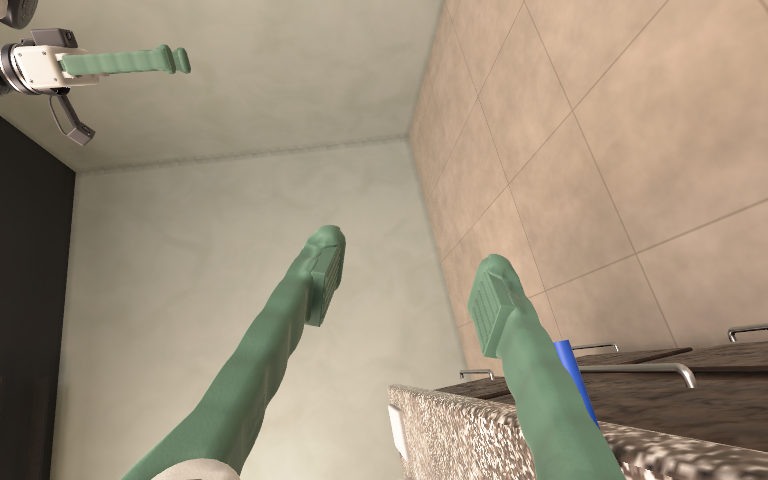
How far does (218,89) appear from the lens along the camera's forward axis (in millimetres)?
2769

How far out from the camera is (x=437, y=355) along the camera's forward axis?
3107mm

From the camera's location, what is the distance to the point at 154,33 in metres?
2.263

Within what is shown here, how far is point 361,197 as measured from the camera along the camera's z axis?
3.546 meters

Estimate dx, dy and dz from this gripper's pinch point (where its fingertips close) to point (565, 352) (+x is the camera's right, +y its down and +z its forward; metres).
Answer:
(0.107, 0.058, 0.064)

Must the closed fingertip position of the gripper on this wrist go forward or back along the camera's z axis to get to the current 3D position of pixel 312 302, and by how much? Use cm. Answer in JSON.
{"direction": "back", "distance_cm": 3.3}

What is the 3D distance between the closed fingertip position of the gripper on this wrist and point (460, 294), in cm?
292.9

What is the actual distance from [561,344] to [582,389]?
29mm

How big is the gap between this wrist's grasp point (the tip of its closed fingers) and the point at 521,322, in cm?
5.9

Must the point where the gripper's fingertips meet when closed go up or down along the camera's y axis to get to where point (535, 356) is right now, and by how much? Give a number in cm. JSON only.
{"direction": "down", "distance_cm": 2.2}

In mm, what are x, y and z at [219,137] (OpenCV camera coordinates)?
(-1477, -920, 3277)

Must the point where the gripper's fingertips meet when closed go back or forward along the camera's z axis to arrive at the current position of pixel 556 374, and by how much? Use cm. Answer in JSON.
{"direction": "back", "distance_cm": 6.8}

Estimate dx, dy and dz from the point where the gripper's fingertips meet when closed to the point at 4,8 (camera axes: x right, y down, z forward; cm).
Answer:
(-64.5, -40.2, 43.3)

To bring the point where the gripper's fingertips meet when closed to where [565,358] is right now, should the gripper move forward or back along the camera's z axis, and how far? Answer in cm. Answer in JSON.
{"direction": "forward", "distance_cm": 6.3}

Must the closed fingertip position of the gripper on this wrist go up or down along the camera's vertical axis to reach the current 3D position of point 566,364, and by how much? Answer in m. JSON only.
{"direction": "down", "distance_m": 0.065}

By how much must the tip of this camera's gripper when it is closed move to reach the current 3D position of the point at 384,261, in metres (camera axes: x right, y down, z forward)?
(-0.007, 0.182, 3.170)

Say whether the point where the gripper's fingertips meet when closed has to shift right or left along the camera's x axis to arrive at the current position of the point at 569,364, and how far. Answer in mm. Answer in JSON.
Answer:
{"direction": "right", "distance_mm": 109}

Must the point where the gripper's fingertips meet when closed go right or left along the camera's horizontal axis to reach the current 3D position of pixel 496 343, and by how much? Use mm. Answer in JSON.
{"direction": "right", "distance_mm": 33}
